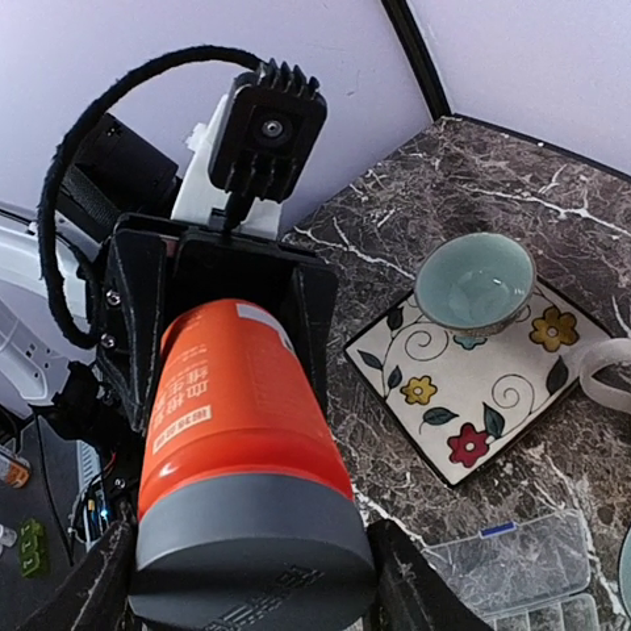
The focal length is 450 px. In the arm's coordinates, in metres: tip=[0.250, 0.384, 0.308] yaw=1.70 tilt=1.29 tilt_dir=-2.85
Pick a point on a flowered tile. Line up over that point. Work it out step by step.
Flowered tile: pixel (463, 395)
Going straight down, the gripper lands at: (252, 545)
Offset right in the picture ≈ 0.061 m
Offset up in the picture ≈ 0.193 m
Picture right, in the arm's axes = (cos(yaw), sin(yaw)) = (cos(1.70), sin(1.70)) = (-0.129, 0.992)
Picture up, in the arm's axes = (-sin(yaw), cos(yaw)) = (-0.992, -0.129)
Move = offset right × picture right + offset up × picture up = 0.061 × (-0.129, 0.992) + 0.193 × (-0.992, -0.129) = (-0.199, 0.036) m
New position = tip + move = (0.250, 0.384) + (-0.199, 0.036) = (0.051, 0.420) m
Length of the move = √((-0.199)² + 0.036²) = 0.202 m
Already lined up (within 0.02 m)? 0.202 ≥ 0.02, so no
